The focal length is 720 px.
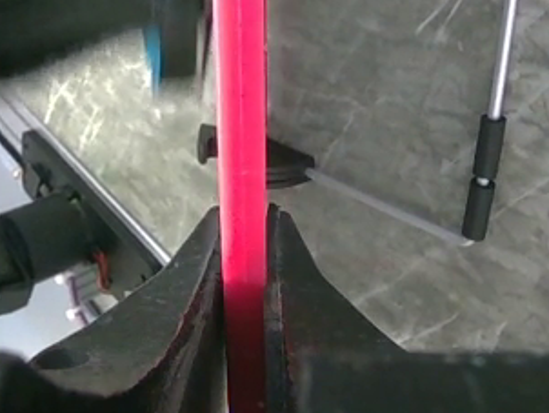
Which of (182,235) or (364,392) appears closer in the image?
(364,392)

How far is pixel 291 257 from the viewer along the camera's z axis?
0.371 feet

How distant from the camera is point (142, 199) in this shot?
1.733ft

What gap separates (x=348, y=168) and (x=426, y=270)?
0.206 ft

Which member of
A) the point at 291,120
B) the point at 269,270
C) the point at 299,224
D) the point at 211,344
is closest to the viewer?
the point at 211,344

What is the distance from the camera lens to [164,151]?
0.485m

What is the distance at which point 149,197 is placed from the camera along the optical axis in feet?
1.710

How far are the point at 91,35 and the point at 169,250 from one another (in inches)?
11.80

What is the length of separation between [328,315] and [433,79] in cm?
23.4

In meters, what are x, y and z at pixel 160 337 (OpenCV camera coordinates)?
(-0.013, 0.015, 0.083)

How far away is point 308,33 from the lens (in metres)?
0.350

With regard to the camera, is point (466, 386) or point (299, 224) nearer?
point (466, 386)

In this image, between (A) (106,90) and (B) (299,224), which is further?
(A) (106,90)

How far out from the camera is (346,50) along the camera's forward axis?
1.102ft

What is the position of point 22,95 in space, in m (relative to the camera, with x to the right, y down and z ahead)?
(-0.223, -0.098, 0.625)

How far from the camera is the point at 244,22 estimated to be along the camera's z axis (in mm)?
87

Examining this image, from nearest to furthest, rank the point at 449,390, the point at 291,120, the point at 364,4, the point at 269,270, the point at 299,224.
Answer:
the point at 449,390
the point at 269,270
the point at 364,4
the point at 291,120
the point at 299,224

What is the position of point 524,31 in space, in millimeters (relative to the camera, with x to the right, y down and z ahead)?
(96, -67, 268)

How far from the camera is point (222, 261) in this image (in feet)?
0.345

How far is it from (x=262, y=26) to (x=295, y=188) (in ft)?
1.014

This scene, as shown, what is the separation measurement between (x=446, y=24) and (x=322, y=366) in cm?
27.8

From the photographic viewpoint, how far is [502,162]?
29.6 cm

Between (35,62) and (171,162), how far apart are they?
24.4cm
